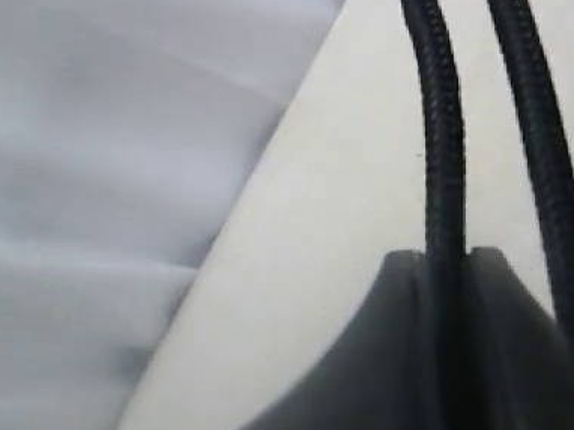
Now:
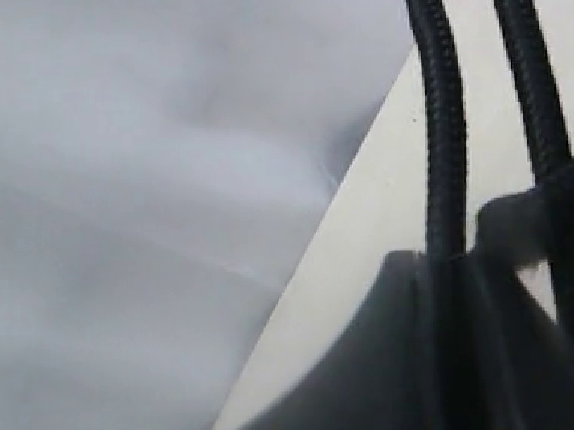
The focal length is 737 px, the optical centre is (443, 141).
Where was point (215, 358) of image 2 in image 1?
[220, 168]
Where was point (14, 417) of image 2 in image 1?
[15, 213]
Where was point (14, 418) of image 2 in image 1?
[15, 214]
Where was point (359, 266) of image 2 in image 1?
[368, 80]
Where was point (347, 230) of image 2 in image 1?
[356, 43]
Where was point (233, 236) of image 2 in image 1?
[235, 43]
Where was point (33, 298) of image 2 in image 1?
[26, 94]
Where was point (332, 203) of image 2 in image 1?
[340, 15]
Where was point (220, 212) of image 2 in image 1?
[220, 16]
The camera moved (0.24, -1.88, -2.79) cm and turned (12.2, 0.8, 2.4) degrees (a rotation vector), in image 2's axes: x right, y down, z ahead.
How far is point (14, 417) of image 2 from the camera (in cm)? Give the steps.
In image 1: (15, 213)
Lens distortion: too large to triangulate
Estimated depth ~ 41.7 cm
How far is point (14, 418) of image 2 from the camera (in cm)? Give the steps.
In image 1: (15, 214)
Lens distortion: too large to triangulate
Estimated depth ~ 41.7 cm
